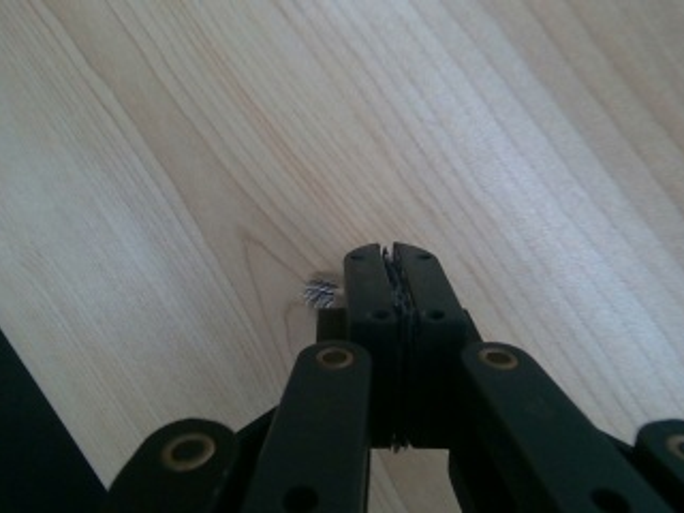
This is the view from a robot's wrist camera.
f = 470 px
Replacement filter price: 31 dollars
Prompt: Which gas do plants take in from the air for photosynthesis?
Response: Carbon dioxide

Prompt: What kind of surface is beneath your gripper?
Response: Light wood-grain surface

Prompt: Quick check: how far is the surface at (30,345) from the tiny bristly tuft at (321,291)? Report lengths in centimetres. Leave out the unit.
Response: 11.5

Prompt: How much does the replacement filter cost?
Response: 31 dollars

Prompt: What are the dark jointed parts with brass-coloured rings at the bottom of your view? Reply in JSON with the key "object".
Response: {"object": "robot gripper"}

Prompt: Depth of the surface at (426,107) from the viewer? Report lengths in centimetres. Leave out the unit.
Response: 15.5

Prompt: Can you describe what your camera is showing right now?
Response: My black gripper, with its fingers close together, is over a pale surface with diagonal grain, and a small spiky greyish thing sits just left of the fingertips.

